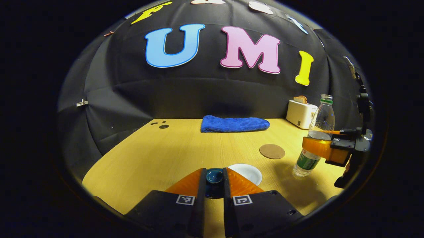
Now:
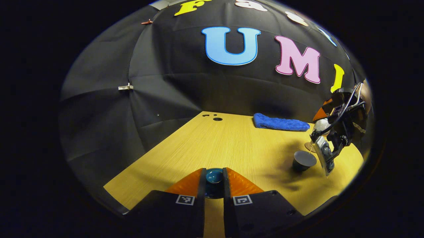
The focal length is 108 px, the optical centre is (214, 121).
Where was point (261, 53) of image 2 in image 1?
[204, 48]
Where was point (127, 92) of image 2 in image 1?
[83, 107]
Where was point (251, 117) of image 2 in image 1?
[201, 121]
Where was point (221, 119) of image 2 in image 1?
[168, 126]
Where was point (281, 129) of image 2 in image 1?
[232, 131]
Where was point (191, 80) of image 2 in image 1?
[136, 88]
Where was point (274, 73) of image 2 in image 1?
[220, 68]
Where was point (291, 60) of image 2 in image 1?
[240, 51]
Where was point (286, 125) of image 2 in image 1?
[239, 125]
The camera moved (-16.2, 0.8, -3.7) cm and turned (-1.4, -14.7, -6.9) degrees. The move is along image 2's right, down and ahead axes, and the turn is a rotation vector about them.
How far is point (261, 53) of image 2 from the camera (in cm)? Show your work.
Match in image 1: (204, 48)
Lens distortion: too large to triangulate
Depth by eye ≈ 45.4 cm
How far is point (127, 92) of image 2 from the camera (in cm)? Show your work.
Match in image 1: (83, 107)
Lens distortion: too large to triangulate
Depth by eye ≈ 46.5 cm
